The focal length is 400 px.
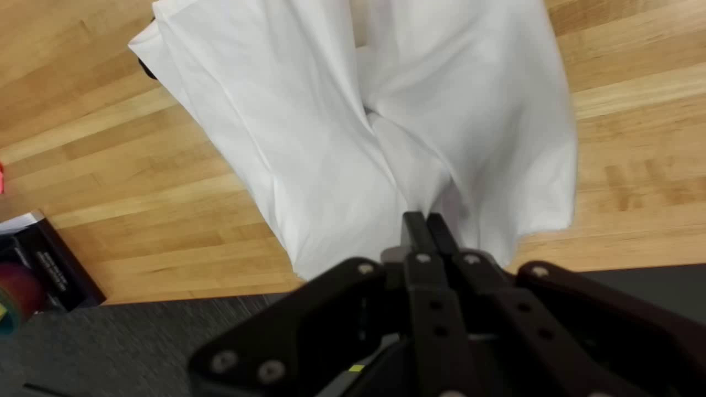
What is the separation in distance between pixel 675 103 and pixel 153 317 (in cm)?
270.3

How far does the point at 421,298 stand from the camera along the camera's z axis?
0.323 feet

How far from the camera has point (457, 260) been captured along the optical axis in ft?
0.415

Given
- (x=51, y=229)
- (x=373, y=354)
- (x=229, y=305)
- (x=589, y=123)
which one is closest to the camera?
(x=373, y=354)

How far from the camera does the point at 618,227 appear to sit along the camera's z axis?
1.363 ft

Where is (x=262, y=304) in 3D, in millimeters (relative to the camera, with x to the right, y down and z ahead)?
(-467, 546, 2074)

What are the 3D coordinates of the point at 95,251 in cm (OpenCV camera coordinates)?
(-44.6, 9.3, 69.9)

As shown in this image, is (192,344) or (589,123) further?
(192,344)

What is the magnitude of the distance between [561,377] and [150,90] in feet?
1.806

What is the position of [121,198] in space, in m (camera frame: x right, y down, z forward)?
(-0.355, 0.001, 0.617)

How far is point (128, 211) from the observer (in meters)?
0.626

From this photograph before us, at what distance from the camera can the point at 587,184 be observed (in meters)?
0.405

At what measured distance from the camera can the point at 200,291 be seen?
0.665 metres

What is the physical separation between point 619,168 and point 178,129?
0.504 m

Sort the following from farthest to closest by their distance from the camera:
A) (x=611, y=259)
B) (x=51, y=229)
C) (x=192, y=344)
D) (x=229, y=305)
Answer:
(x=192, y=344)
(x=229, y=305)
(x=51, y=229)
(x=611, y=259)

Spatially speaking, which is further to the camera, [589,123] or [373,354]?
[589,123]

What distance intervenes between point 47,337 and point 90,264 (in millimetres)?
3077

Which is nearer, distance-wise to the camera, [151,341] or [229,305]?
[229,305]

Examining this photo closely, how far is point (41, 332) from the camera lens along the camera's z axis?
302.1 centimetres

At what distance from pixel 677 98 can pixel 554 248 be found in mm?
181

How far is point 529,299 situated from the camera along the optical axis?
0.099 m

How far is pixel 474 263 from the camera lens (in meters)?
0.124

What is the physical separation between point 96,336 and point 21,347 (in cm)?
104.3
